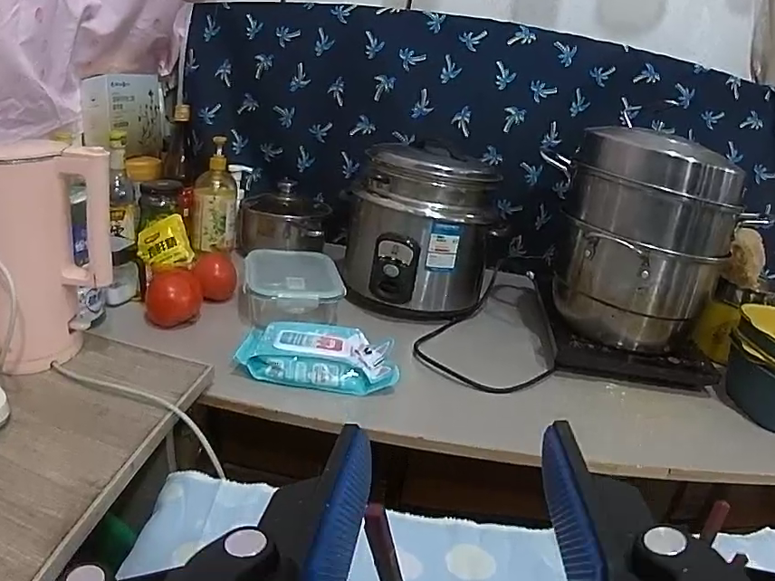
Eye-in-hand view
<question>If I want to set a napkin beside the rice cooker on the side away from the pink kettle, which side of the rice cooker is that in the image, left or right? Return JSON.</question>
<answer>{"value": "right"}</answer>
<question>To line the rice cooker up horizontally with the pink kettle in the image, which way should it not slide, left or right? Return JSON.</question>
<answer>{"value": "right"}</answer>
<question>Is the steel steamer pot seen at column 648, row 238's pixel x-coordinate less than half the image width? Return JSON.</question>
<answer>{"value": "no"}</answer>
